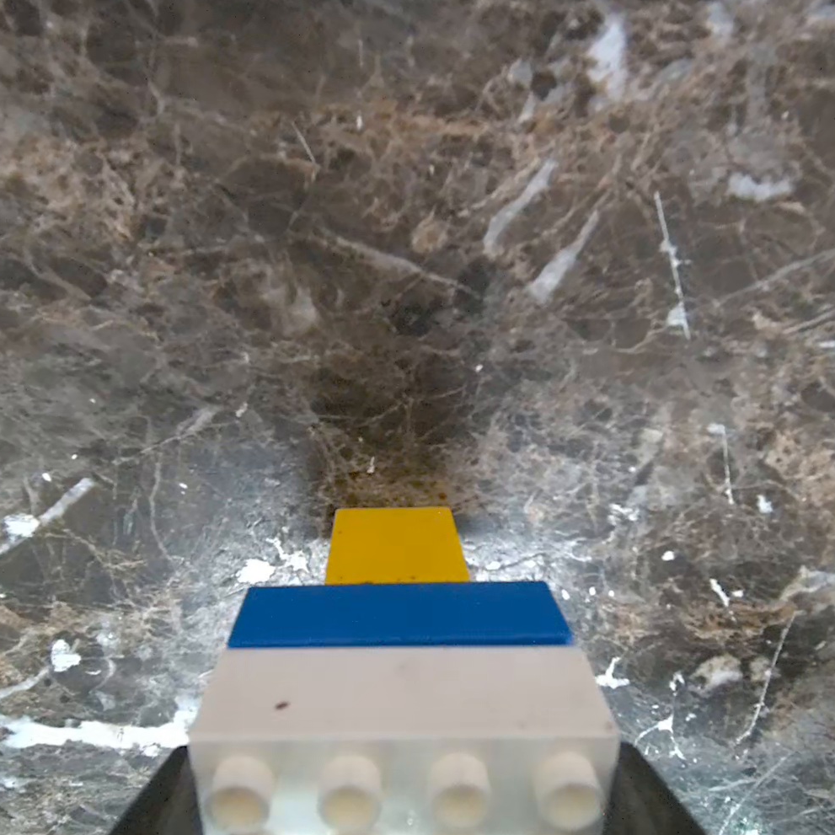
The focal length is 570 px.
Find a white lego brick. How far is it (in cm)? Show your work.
Pixel: (398, 772)
Edge pixels: (198, 780), (610, 777)
Size in the image = sqrt((610 - 198)^2 + (780 - 777)^2) = 412 px
Real size: about 6.1 cm
Depth = focal length * real size / size in the image = 570 * 6.1 / 412 = 8.4 cm
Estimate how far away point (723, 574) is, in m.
0.167
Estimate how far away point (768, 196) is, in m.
0.137
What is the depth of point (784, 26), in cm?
12.7
